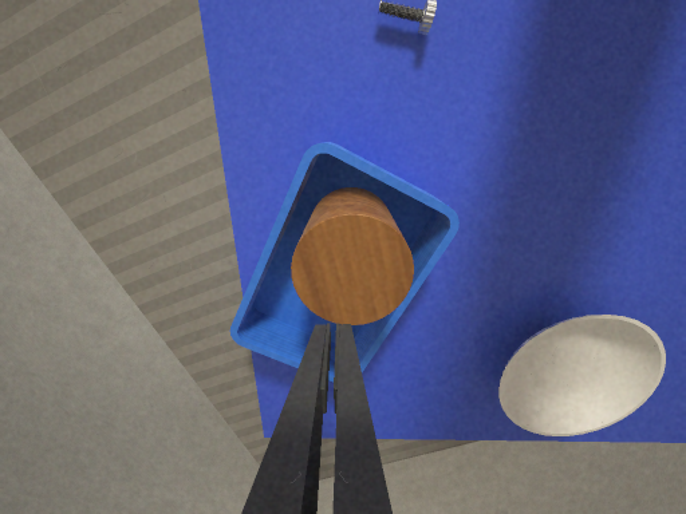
Camera-wise, the tray located at (x=276, y=297) or the spot at pixel (x=178, y=477), which is closer? Answer in a sentence. Comparing the tray located at (x=276, y=297) and the spot at pixel (x=178, y=477), the smaller distance from the camera belongs to the tray located at (x=276, y=297).
Work out how far the spot at pixel (x=42, y=415) is from the camera's viewpoint. Answer in a sentence. The spot at pixel (x=42, y=415) sits 124.8 centimeters from the camera.
Could you estimate how far the spot at pixel (x=16, y=285) is from the camera? Answer in a sentence. Measured from the camera, the spot at pixel (x=16, y=285) is 101.2 centimeters away.
How far back from the lens is the spot at pixel (x=221, y=502)? Answer in a sentence. The distance between the lens and the spot at pixel (x=221, y=502) is 145.7 centimeters.
what depth is the bolt located at (x=412, y=14) at
Answer in a sentence. From the lens, the bolt located at (x=412, y=14) is about 15.2 centimeters away.
